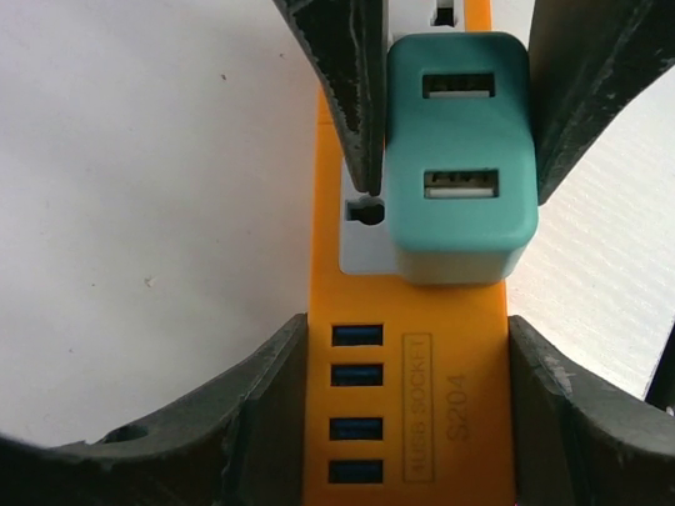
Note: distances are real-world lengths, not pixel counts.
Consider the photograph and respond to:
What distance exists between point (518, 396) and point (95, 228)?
0.419ft

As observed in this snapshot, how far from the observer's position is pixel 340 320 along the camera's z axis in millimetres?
130

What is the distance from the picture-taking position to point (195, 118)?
179 millimetres

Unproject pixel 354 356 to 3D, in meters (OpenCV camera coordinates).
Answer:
(0.004, 0.024, 0.127)

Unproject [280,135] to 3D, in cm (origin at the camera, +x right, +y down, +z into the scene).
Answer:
(-1.8, -3.8, 17.9)

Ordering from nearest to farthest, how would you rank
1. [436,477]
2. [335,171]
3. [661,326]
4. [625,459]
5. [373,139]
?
1. [625,459]
2. [373,139]
3. [436,477]
4. [335,171]
5. [661,326]

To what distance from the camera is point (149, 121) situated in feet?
0.584

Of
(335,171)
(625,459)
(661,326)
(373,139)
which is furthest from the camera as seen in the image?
(661,326)

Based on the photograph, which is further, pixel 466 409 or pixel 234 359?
pixel 234 359

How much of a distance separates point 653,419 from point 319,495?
2.95 inches

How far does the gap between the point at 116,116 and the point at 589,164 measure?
0.515 ft

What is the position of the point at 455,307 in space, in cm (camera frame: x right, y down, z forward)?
(2.8, 1.3, 12.5)

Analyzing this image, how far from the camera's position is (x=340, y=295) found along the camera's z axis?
0.431 feet

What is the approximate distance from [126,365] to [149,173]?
57 mm

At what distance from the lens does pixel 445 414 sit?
4.71 inches

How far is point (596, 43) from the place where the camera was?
0.205 ft

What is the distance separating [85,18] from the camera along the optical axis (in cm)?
18.6

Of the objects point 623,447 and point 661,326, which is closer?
point 623,447

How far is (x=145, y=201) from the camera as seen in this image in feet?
0.562

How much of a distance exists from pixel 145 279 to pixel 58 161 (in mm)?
45

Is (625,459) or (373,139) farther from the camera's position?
(373,139)

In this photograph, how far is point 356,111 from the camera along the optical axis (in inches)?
3.19

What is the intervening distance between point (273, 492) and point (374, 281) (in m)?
0.053
